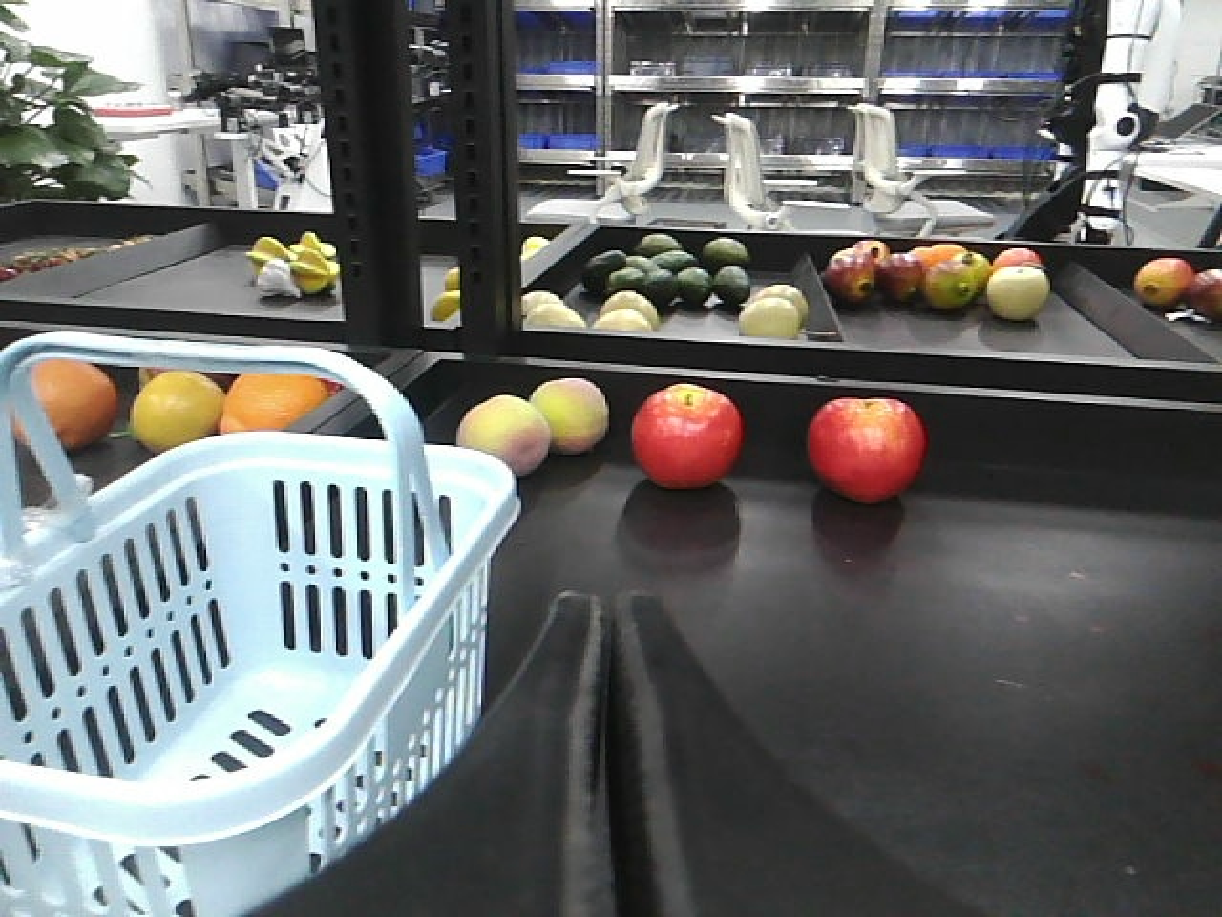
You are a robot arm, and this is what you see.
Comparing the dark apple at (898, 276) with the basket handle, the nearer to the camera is the basket handle.
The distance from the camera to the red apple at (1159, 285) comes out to 1.42m.
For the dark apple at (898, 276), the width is 0.07m.
